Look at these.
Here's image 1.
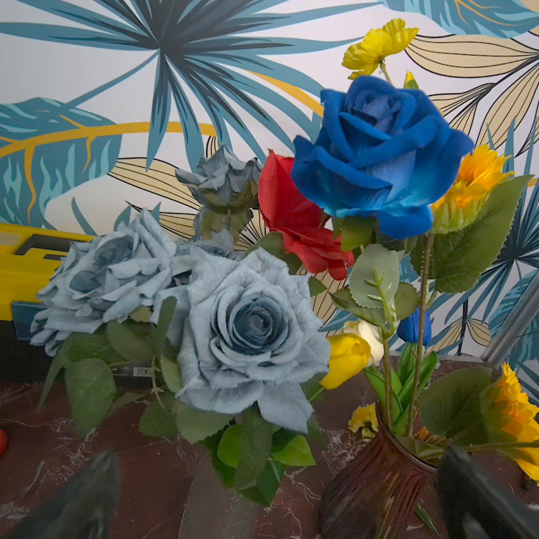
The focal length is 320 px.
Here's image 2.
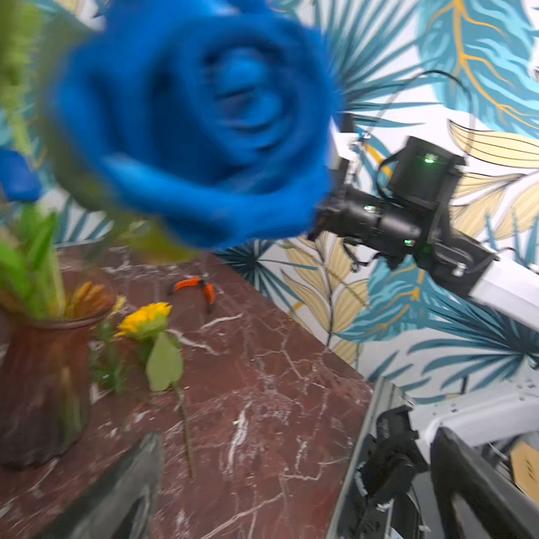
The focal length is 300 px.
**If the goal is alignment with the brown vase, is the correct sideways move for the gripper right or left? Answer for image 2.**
left

